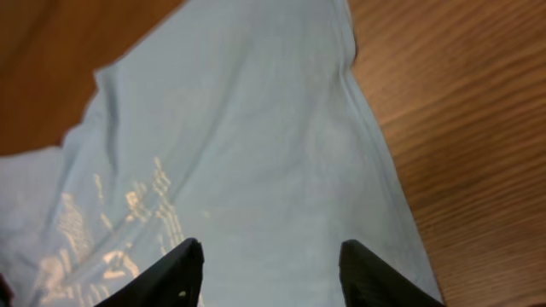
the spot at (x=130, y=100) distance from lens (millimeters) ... 342
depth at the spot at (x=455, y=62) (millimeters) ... 209
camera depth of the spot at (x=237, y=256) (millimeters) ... 300
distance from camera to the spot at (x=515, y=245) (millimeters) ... 203
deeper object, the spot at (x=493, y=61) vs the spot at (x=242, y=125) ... spot at (x=242, y=125)
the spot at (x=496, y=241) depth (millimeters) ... 207
